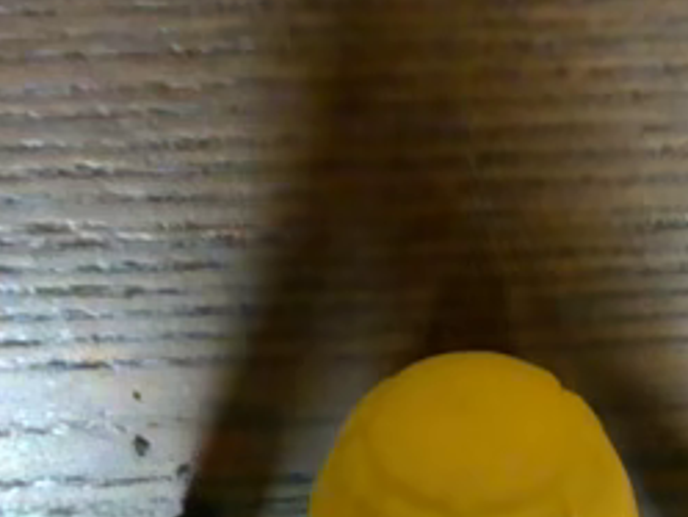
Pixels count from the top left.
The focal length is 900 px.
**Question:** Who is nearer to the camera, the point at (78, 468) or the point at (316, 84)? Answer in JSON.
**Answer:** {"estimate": "point at (316, 84)"}

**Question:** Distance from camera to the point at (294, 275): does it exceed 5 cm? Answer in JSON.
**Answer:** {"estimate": true}

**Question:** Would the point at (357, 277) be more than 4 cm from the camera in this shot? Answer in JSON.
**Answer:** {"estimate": true}

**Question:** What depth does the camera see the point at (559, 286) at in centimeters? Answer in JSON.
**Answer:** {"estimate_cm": 7.9}

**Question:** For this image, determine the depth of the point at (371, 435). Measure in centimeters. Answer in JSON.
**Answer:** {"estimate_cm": 6.6}

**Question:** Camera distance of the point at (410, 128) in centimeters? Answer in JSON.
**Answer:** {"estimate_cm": 7.4}

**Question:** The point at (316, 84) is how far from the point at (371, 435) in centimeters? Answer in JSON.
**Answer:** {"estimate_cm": 2.8}

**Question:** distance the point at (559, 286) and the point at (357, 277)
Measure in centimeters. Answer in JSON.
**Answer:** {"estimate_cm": 1.8}

